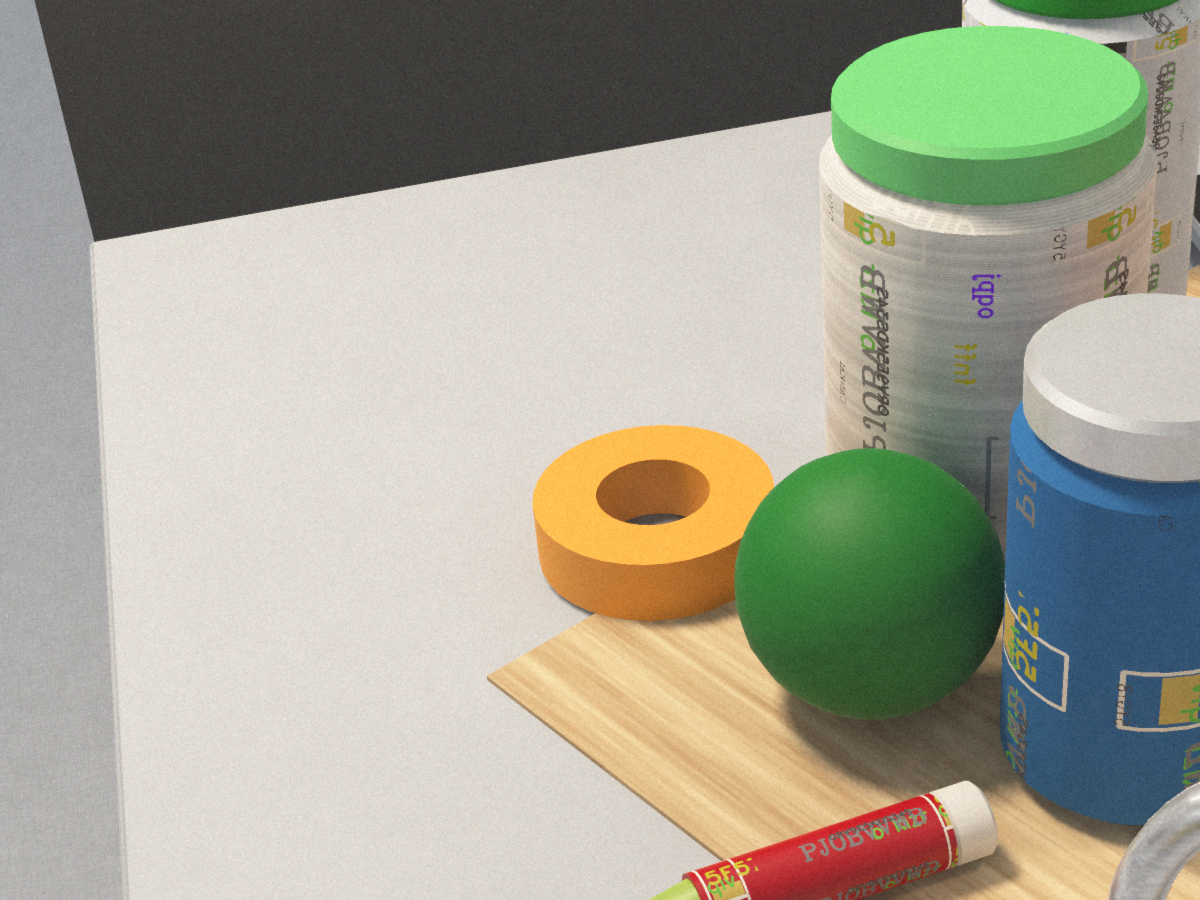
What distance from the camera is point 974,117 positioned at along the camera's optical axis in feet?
1.59

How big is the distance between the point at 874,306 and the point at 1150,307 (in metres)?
0.08

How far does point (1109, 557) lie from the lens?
16.78 inches

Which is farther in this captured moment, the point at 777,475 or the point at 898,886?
the point at 777,475

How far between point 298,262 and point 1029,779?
0.37 m

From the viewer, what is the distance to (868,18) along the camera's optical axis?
965mm

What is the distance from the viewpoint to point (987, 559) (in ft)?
1.58

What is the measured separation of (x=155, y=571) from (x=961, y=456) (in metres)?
0.24

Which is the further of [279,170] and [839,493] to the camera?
[279,170]

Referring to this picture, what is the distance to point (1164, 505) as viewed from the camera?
1.367ft

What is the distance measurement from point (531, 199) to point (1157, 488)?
394 mm

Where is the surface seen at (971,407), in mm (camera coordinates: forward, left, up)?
(506, -92, 11)

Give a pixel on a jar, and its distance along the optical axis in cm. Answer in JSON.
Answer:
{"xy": [971, 232], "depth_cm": 47.9}

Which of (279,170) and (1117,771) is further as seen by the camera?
(279,170)

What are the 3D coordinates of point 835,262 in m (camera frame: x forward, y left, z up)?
(0.514, -0.060, 0.047)

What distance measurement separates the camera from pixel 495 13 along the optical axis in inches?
36.25

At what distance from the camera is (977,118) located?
1.593ft

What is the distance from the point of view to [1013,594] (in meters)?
0.46
